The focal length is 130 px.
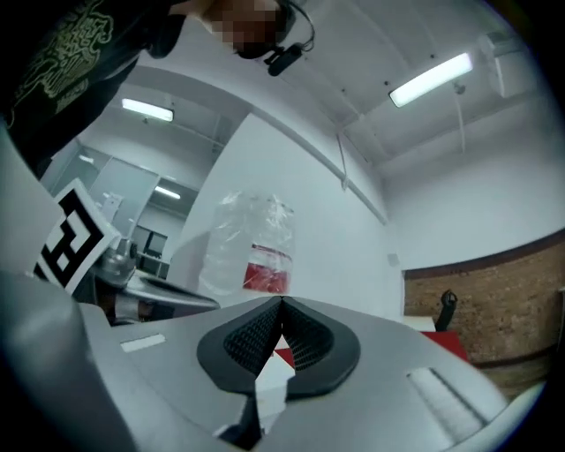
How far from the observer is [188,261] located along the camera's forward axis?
405 millimetres

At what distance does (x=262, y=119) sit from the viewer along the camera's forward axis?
0.79 meters

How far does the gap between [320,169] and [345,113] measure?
3.599 feet

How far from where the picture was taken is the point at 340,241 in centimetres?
91.5

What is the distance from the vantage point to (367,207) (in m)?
1.40

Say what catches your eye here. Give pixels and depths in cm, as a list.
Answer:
- bottle [252, 247]: 28.9 cm

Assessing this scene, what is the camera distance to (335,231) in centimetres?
90.3

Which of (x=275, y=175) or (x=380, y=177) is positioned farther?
(x=380, y=177)

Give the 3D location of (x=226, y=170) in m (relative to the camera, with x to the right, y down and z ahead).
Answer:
(-0.266, -0.259, 0.565)

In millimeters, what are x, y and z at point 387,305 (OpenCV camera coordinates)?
(1301, 993, 1266)

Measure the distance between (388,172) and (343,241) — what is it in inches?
71.25

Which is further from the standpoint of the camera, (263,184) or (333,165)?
(333,165)

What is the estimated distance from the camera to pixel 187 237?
1.387 feet

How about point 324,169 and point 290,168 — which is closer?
point 290,168

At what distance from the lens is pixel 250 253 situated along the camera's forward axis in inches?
11.19

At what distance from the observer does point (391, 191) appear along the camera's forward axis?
5.751 feet

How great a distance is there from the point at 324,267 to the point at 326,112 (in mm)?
1788

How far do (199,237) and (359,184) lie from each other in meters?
1.48
